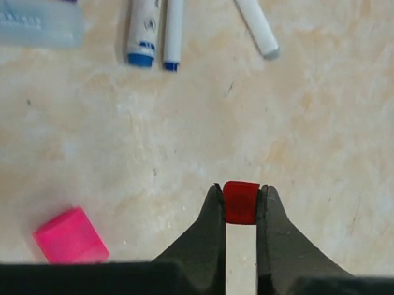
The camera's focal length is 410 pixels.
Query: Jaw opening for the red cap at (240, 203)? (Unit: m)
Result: Approximately 0.010 m.
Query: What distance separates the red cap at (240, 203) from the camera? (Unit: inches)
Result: The depth is 5.0 in.
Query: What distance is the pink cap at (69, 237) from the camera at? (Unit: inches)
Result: 7.9 in.
